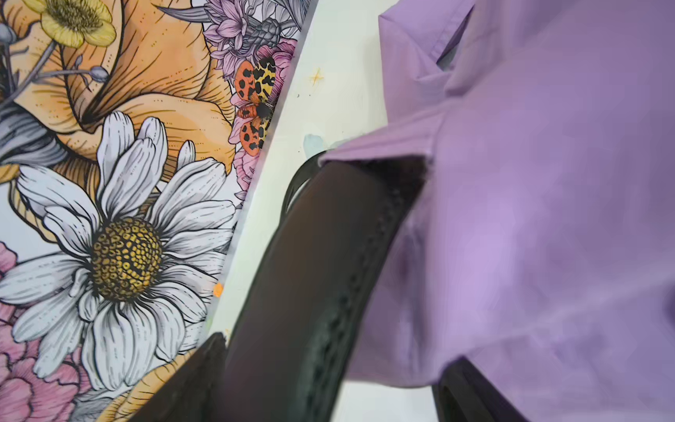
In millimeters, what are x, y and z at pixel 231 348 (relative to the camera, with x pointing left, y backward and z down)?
(28, -70, 34)

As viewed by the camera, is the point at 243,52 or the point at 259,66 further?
the point at 259,66

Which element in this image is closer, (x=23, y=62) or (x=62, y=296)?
(x=23, y=62)

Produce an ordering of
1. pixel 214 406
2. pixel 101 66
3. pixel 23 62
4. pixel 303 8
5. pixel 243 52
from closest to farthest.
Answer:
pixel 214 406
pixel 23 62
pixel 101 66
pixel 243 52
pixel 303 8

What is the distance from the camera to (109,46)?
26.7cm

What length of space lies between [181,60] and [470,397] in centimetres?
41.4

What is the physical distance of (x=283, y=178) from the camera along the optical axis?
1.301 feet

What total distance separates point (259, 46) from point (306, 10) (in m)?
0.14

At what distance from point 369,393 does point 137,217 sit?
0.34m

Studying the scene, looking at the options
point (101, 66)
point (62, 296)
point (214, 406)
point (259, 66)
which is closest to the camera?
point (214, 406)

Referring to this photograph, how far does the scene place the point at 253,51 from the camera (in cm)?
40.2

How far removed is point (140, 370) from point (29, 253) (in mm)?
212

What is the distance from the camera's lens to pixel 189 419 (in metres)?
0.07

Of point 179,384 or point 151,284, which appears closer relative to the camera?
point 179,384

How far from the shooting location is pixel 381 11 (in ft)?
1.19

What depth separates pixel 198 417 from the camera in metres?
0.07

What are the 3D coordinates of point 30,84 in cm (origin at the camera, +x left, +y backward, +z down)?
(28.6, -23.0, -11.0)

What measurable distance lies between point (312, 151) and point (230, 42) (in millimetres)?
192

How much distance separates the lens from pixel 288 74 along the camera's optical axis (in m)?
0.46

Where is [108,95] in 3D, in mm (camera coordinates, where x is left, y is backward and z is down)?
(252, -276, -119)

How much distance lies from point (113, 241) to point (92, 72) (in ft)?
0.58

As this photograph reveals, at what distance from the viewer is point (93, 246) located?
0.30m

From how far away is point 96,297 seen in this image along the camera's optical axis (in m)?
0.31
